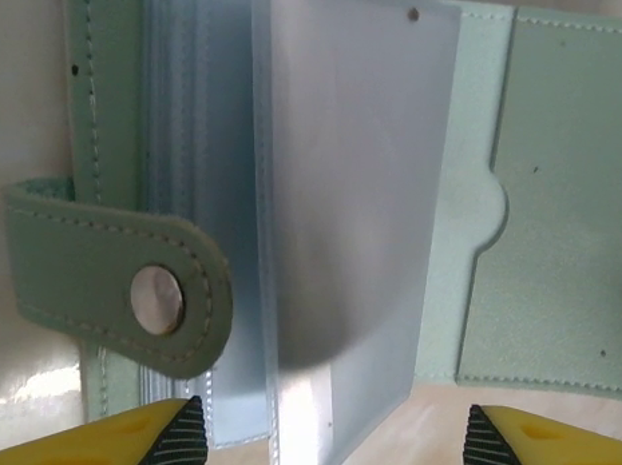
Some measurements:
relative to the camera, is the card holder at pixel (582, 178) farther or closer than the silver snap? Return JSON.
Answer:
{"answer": "farther"}
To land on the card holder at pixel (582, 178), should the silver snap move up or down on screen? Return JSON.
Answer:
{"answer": "up"}
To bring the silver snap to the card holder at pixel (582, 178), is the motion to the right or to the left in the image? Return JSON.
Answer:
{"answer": "right"}
